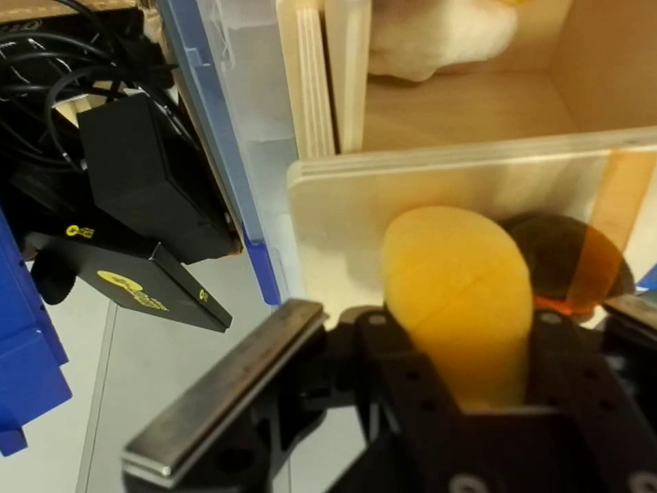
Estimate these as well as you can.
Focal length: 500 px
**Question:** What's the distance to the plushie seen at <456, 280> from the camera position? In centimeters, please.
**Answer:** about 12.9 cm

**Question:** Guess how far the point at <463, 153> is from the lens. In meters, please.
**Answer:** about 0.153 m

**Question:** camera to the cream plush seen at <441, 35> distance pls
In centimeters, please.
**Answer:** about 19.0 cm

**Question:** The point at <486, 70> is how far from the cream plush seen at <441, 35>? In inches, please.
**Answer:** about 2.3 in

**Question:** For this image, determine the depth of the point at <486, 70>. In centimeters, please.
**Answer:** about 24.0 cm

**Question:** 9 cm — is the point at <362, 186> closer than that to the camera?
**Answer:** no

